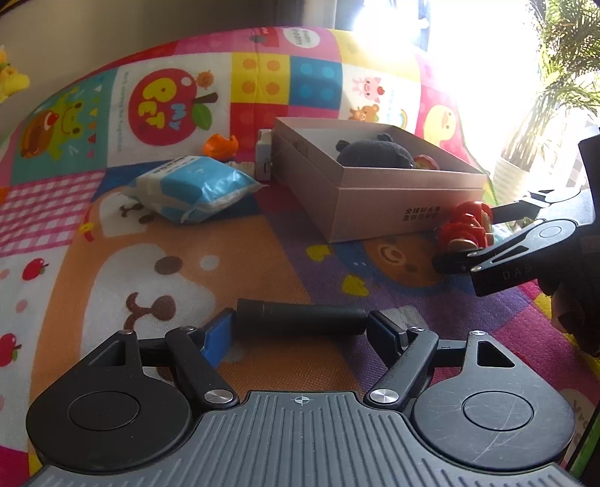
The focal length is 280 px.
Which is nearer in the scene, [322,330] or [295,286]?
[322,330]

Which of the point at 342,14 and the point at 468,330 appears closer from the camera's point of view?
the point at 468,330

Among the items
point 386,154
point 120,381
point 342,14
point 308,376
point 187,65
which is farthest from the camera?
point 342,14

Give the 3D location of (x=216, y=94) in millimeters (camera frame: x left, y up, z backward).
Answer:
(134, 242, -384)

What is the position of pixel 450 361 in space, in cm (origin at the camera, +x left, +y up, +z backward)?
(-5.3, -4.1, -8.4)

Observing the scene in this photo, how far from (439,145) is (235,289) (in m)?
0.624

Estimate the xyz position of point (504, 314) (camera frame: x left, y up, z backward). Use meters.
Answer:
(-0.168, -0.056, -0.182)

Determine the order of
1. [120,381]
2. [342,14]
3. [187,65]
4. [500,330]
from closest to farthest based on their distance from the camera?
[120,381] < [500,330] < [187,65] < [342,14]

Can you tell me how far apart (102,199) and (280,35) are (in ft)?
1.365

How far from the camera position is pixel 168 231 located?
233mm

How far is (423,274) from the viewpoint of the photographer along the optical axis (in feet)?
0.718

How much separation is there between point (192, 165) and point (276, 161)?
126mm

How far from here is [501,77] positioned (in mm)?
1233

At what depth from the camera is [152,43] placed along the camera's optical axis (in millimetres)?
830

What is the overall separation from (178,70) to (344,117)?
30.8 cm

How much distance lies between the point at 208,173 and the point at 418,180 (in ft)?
0.609

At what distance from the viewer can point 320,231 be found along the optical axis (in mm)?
251

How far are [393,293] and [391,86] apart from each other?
477 millimetres

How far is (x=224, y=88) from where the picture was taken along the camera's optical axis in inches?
15.15

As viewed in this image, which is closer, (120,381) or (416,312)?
(120,381)

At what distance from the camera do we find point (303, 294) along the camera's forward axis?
0.624 feet

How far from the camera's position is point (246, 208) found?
274 mm

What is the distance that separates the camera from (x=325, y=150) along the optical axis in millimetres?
387
